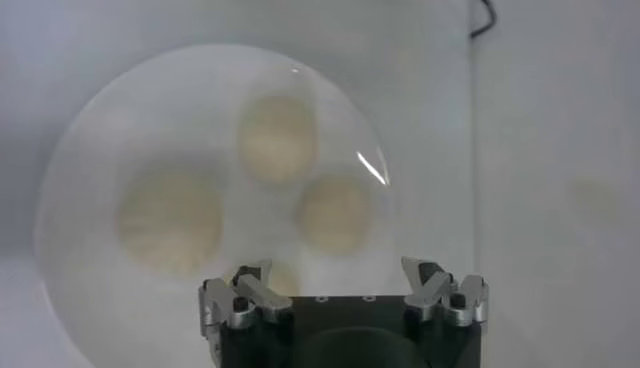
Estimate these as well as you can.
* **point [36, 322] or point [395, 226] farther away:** Point [395, 226]
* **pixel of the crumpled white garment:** Crumpled white garment not found
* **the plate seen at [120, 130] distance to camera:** 26.2 cm
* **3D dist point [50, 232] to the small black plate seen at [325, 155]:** Not found
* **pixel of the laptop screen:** Not found
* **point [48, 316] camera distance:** 23.9 cm
